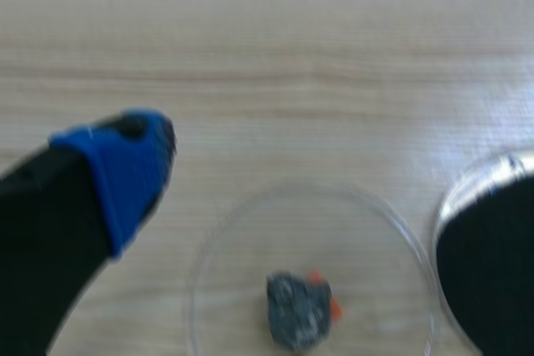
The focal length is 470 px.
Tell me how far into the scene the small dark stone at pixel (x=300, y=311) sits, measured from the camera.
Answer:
Around 6 inches
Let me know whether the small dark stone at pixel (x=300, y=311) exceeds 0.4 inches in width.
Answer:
Yes
